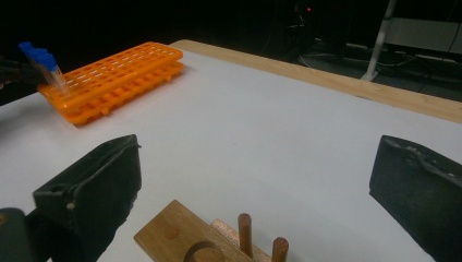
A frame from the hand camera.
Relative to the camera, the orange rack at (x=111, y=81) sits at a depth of 16in.
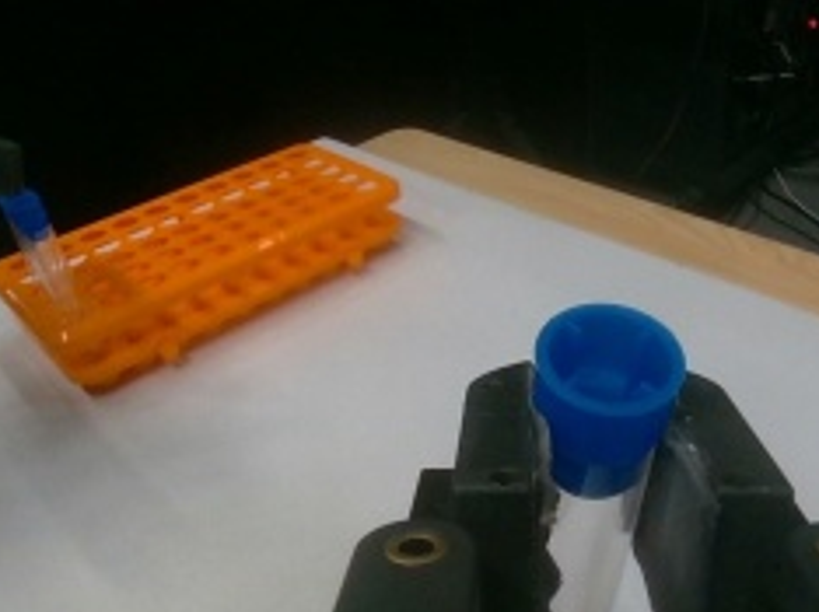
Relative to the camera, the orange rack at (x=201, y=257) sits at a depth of 18in.
